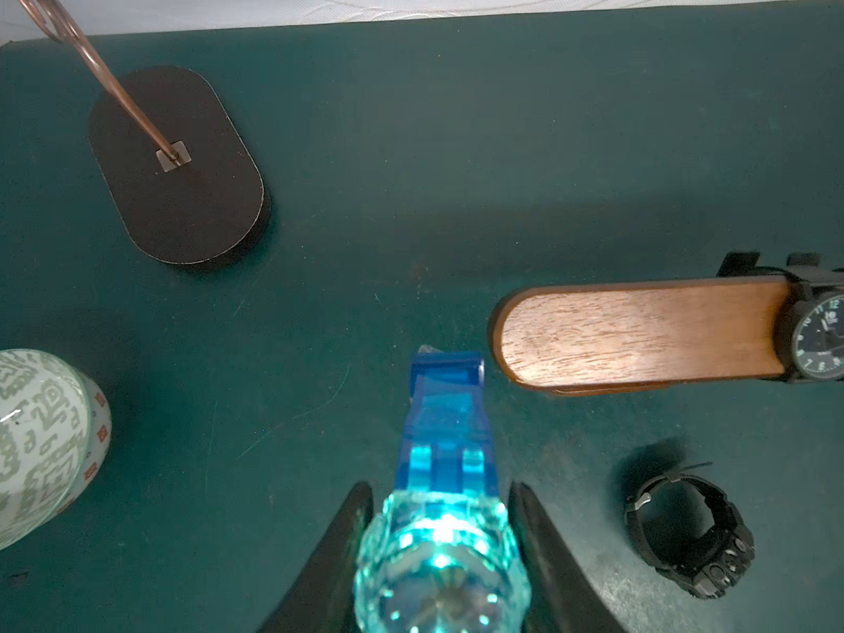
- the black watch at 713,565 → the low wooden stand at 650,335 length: 7 inches
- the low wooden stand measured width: 2 inches
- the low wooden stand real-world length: 5 inches
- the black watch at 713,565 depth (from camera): 9 inches
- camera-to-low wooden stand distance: 6 inches
